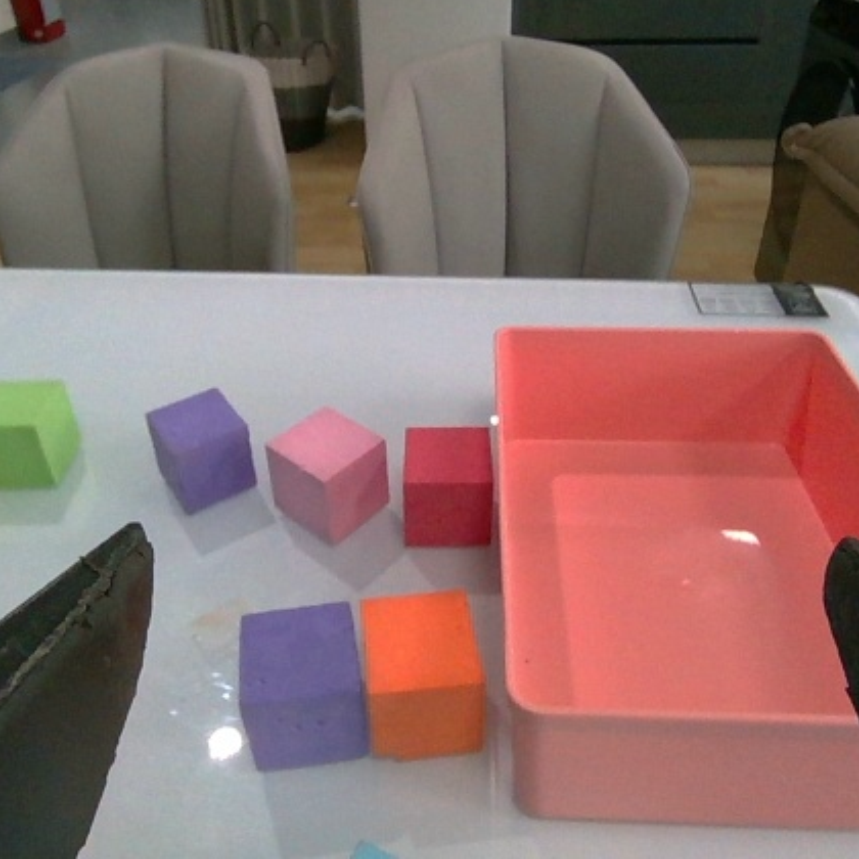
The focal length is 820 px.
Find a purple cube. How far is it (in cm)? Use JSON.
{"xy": [301, 669], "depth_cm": 41.1}
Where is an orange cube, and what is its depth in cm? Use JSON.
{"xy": [418, 635], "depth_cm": 42.8}
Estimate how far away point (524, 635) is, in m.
0.501
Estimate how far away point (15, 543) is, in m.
0.575
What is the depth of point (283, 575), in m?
0.550
